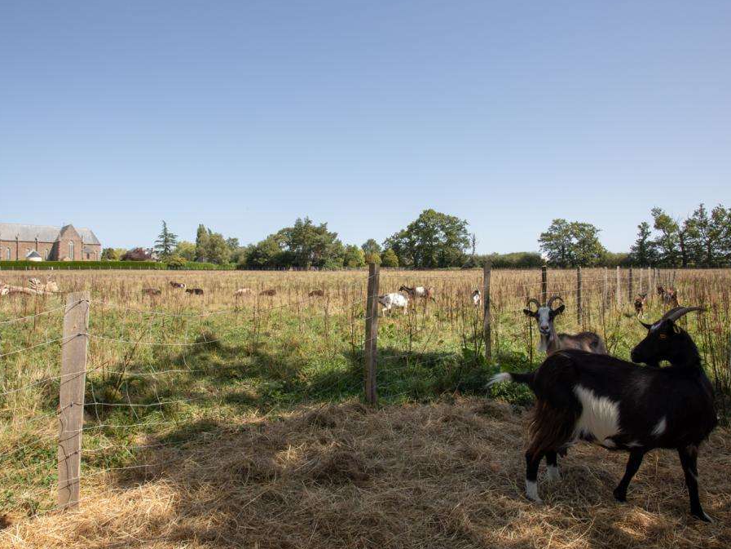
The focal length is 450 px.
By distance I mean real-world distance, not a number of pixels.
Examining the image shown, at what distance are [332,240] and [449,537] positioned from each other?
72.1 metres

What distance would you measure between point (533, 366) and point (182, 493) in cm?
557

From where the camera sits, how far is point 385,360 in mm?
7770

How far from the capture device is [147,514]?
343 centimetres

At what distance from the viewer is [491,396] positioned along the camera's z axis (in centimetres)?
643

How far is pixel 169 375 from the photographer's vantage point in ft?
21.6

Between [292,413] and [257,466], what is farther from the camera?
[292,413]

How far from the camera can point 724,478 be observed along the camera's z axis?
4.14m

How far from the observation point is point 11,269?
1673 inches

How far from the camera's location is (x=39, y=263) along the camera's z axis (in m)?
59.5

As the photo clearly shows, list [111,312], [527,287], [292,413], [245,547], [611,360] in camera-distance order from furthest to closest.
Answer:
[527,287]
[111,312]
[292,413]
[611,360]
[245,547]

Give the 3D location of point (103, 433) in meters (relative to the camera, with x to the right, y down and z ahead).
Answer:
(-2.89, 1.76, 4.91)

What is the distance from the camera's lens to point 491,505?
12.1 feet

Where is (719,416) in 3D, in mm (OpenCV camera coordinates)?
(4264, 1721, 5587)

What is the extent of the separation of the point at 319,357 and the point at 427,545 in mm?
4822

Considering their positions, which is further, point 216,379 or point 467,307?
point 467,307

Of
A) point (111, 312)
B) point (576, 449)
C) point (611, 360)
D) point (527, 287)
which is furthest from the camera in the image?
point (527, 287)

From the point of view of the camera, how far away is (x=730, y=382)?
6.59 metres

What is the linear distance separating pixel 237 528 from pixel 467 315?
9572 millimetres

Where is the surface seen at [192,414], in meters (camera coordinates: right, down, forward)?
(-2.14, 1.74, 5.52)

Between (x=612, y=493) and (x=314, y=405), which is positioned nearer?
(x=612, y=493)

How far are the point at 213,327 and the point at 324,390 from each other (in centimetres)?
490

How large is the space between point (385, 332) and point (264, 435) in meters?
5.68
